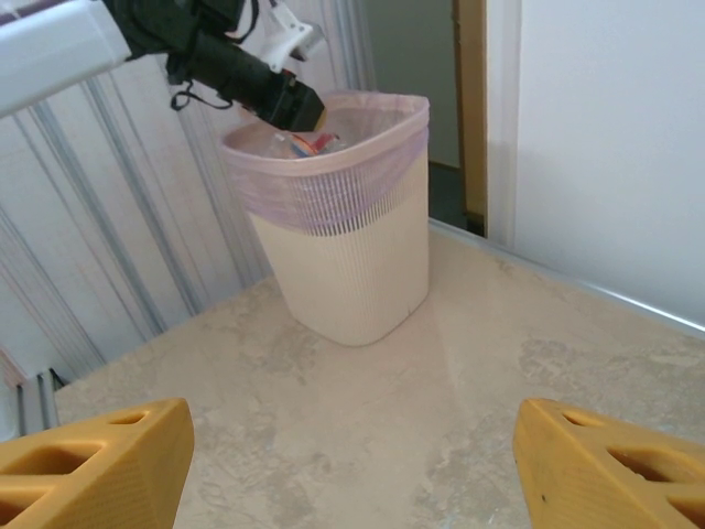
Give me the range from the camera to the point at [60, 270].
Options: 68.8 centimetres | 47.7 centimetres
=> 68.8 centimetres
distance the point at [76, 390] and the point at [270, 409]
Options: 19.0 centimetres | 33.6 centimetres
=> 33.6 centimetres
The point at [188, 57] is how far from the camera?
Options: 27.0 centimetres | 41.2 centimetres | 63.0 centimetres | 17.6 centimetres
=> 41.2 centimetres
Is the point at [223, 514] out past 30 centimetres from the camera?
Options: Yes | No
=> Yes
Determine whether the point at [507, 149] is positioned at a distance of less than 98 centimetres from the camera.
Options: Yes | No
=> Yes
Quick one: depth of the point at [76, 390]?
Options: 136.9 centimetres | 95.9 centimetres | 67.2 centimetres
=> 67.2 centimetres
